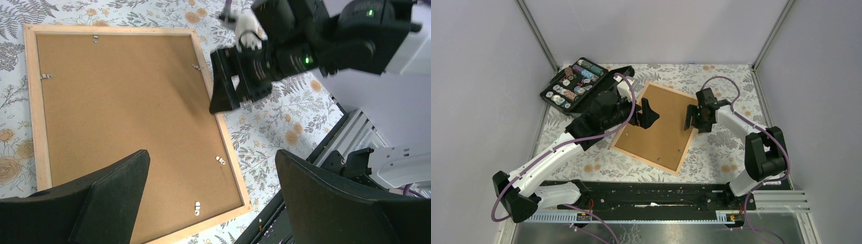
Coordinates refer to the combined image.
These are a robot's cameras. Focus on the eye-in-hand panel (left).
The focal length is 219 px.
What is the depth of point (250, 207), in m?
0.448
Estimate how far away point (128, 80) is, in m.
0.443
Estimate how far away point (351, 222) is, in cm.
6.8
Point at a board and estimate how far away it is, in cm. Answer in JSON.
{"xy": [116, 102], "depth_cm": 42.0}
